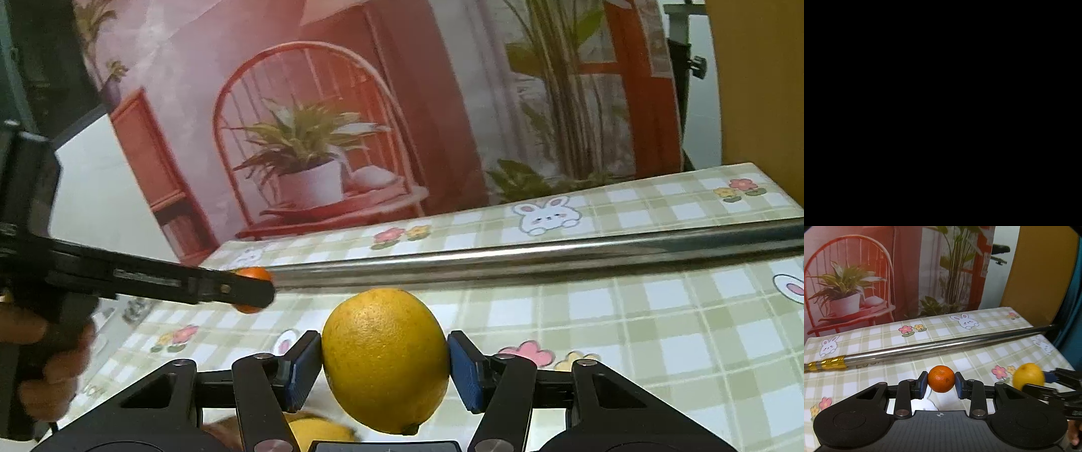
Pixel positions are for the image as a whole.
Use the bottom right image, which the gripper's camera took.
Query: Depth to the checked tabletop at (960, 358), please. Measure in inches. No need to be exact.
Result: About 12 inches.
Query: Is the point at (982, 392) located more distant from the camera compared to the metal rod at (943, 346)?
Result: No
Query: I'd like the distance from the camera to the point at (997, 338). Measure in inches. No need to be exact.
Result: Close to 14 inches.
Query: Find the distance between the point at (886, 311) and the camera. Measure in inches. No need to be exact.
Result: Looks like 21 inches.
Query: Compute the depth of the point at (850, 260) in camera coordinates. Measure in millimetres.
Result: I'd estimate 311 millimetres.
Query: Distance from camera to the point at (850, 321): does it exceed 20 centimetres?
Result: Yes
